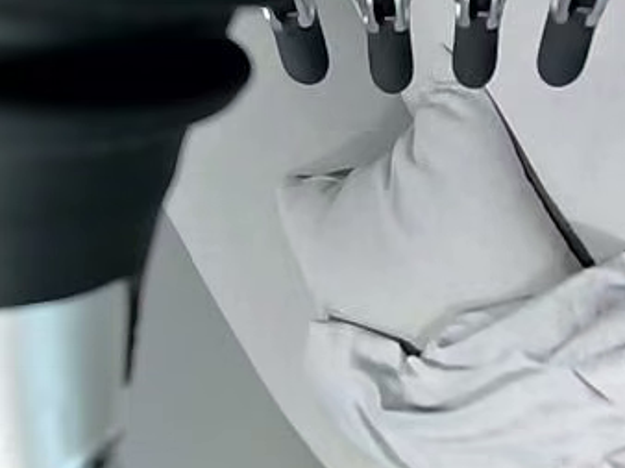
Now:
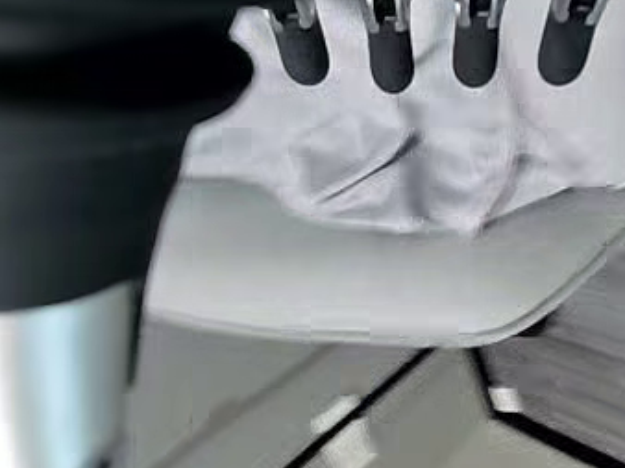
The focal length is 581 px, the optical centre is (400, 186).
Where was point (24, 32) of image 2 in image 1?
on the gripper
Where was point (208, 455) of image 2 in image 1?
out of view
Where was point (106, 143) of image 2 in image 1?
on the gripper
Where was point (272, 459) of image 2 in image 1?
out of view
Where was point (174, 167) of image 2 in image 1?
on the gripper
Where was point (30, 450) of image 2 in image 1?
on the gripper
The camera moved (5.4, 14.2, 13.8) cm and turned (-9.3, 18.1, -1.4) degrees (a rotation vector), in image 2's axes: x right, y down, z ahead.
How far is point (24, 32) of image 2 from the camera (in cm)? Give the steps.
Same point in image 1: it moves with the camera, so can't triangulate
Depth ~ 4.9 cm
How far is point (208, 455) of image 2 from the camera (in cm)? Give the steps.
Same point in image 1: out of view, so can't triangulate
Depth ~ 96.7 cm
